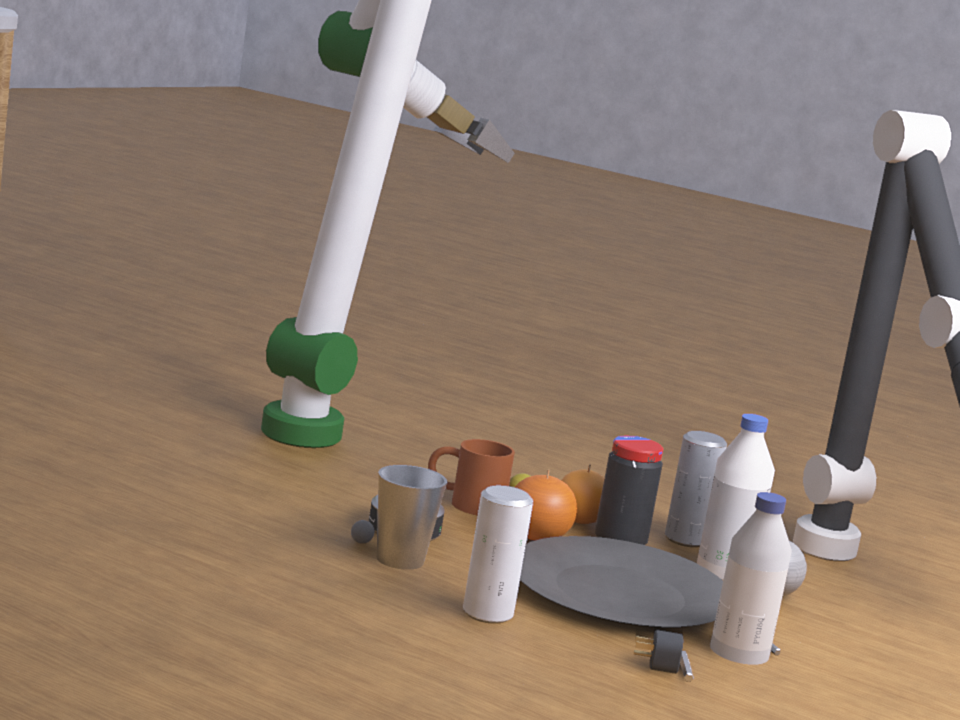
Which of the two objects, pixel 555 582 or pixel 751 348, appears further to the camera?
pixel 751 348

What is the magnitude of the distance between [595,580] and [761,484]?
0.23 meters

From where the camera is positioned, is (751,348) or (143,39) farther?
(143,39)

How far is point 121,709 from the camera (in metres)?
1.46

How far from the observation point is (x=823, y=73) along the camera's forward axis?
196.81 inches

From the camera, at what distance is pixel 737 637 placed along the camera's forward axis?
5.779 ft

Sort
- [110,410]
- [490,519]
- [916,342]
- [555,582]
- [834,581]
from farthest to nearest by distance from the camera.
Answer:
[916,342] → [110,410] → [834,581] → [555,582] → [490,519]

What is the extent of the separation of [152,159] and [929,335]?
2.64 m

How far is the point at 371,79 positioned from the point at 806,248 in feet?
8.20

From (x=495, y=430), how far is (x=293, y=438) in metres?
0.34

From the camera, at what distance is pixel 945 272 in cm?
199.9

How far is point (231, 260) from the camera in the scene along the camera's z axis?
3257 millimetres

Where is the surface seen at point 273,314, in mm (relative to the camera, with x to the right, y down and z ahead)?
(-347, -77, 2897)

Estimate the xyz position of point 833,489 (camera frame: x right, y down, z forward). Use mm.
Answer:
(429, 157, 2093)

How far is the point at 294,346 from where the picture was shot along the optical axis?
2.21 m

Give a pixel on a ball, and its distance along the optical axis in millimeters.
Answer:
(362, 531), 1914 millimeters

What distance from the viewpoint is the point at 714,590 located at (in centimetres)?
191.8

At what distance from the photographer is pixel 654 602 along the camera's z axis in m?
1.88

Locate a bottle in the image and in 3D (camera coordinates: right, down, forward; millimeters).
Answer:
[753, 585], at (277, 229, 1746)
